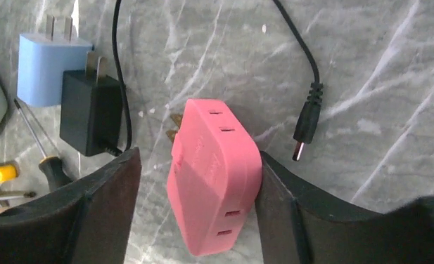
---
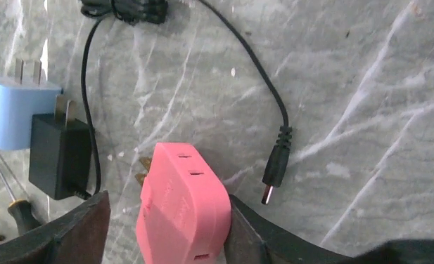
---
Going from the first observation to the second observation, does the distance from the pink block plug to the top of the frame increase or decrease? Increase
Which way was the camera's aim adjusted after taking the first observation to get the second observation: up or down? Up
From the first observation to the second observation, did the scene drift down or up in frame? Down
